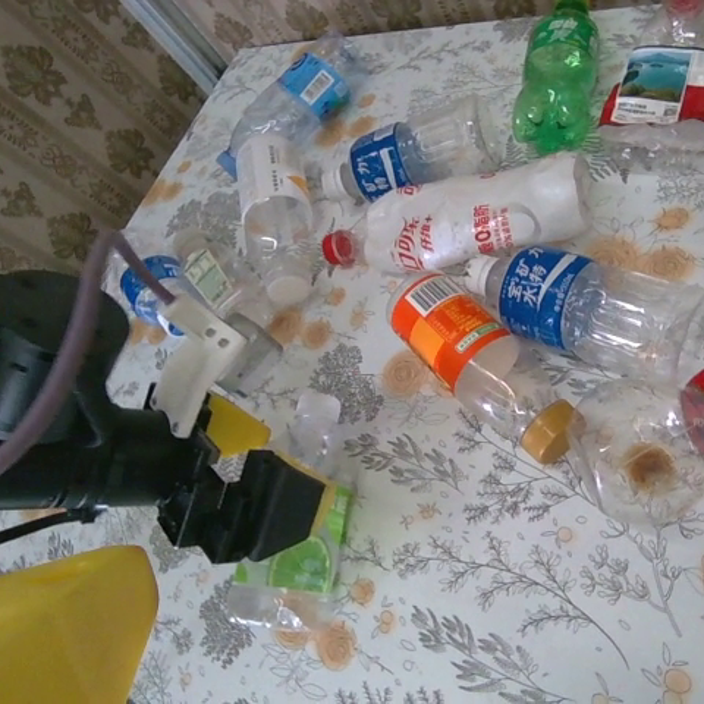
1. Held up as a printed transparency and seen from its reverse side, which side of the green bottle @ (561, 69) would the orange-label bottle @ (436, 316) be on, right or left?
right
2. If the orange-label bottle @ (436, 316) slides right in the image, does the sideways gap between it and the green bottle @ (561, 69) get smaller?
yes
